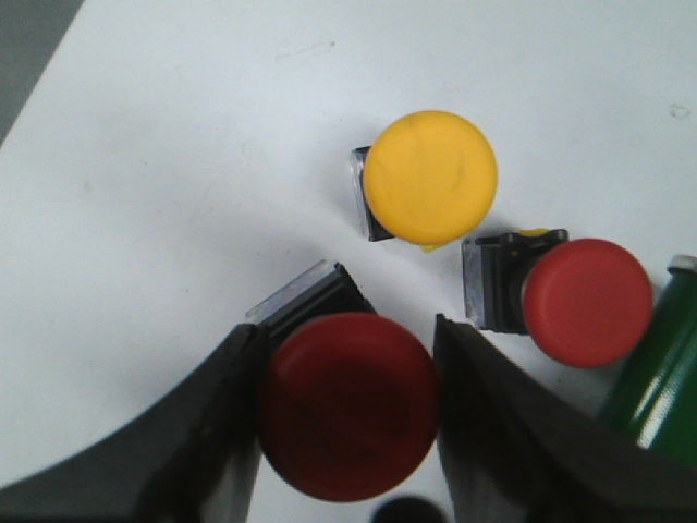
Compute the depth of pixel [331, 292] in camera coordinates. Report lengths in cm. A rough figure will do. -> 15 cm
Pixel [642, 482] nearer to the lens than pixel [240, 105]? -> Yep
Is the camera closer to pixel [19, 416] than to pixel [204, 421]? -> Nope
Tell me the distance between the camera and pixel [81, 275]. Report lengths in cm. A rough figure will do. -> 21 cm
What's the depth of pixel [497, 65] in this frame, in cm? A rough figure will do. -> 23 cm
How far is pixel [497, 65] to pixel [240, 105], in cm? A rough figure will do. -> 11 cm
Estimate, in the real 3D scene, the distance from pixel [19, 416] to pixel [204, 421]. Report lengths in cm. A rough figure will do. -> 18 cm
